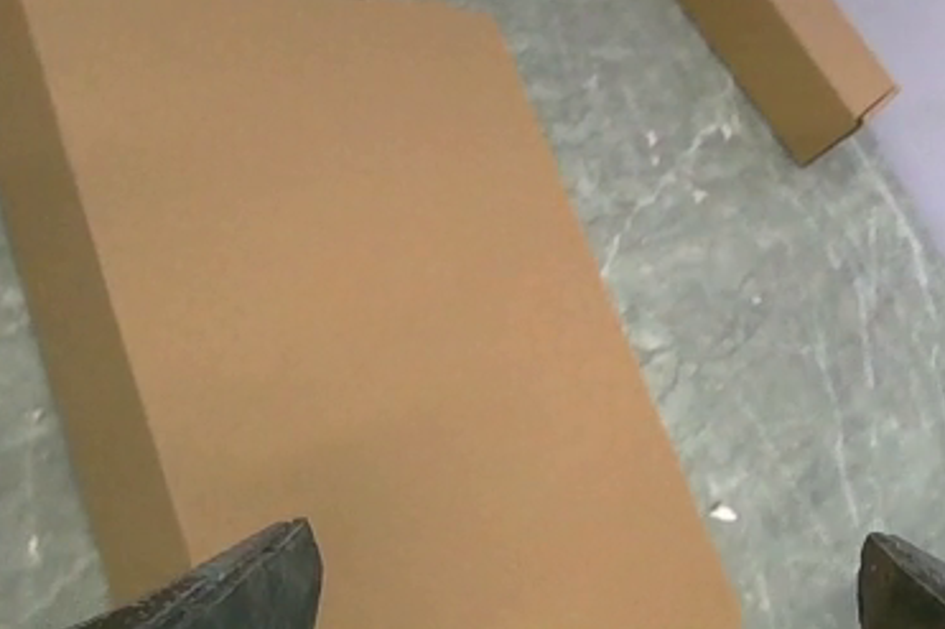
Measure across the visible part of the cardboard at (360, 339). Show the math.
Real size ≈ 18.6 cm
Endpoints: (68, 432), (594, 265)
Size in pixels = √((594 − 68)² + (432 − 265)²) = 552 px
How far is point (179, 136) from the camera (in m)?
0.284
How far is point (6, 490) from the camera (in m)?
0.277
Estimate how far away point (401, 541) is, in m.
0.278
